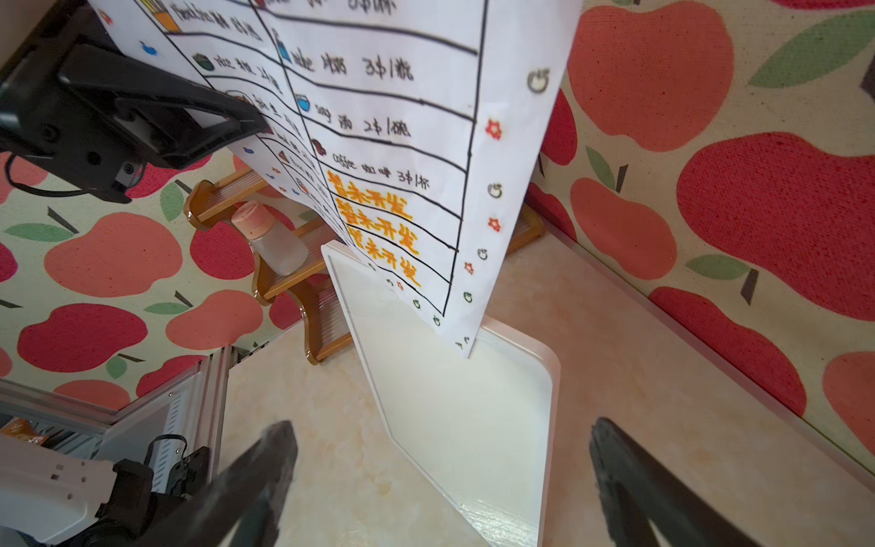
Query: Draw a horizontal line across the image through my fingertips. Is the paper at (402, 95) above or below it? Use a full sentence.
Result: The paper at (402, 95) appears above the fingertips in the image.
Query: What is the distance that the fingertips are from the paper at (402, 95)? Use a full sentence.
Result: The gap between the jaw tips and the paper is about 10.4cm.
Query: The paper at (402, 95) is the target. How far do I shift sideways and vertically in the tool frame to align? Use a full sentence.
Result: In gripper coordinates, pointing the fingers straight at the paper at (402, 95) calls for a shift of 1.4cm to the left and 8.9cm up.
